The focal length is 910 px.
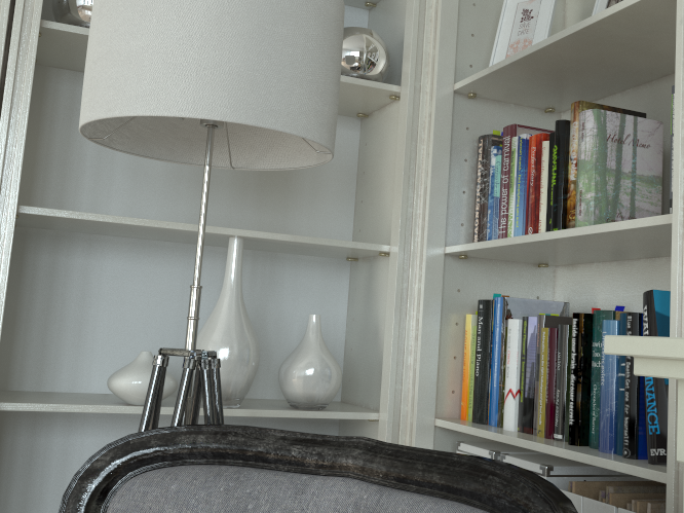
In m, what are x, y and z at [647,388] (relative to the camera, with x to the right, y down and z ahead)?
(0.52, 0.22, 1.53)

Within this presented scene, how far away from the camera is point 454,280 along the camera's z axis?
223cm

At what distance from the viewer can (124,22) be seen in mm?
1412

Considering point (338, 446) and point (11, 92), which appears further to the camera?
point (11, 92)

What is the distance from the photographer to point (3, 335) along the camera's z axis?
226 centimetres

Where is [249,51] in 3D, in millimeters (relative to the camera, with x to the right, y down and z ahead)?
(-141, -312, 1387)

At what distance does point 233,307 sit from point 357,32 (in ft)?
2.47

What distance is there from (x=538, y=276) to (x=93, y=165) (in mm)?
1166

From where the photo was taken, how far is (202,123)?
1566 millimetres

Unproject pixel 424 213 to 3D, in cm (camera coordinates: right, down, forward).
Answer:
(20, -11, 223)

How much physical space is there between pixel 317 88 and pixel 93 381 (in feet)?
3.87

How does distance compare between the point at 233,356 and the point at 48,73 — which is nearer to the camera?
the point at 233,356

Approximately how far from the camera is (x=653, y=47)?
180 cm

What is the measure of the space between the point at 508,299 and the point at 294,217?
2.38 ft

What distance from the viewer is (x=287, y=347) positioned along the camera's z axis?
250 cm

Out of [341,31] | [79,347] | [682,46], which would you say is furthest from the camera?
[79,347]

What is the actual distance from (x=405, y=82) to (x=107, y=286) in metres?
0.91

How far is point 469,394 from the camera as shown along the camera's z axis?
7.07ft

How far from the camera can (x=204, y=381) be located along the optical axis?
150cm

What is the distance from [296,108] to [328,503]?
0.60 metres

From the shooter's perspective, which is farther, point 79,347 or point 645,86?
point 79,347

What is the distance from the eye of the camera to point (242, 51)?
54.5 inches

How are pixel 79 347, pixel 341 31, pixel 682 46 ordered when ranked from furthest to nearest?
pixel 79 347
pixel 341 31
pixel 682 46
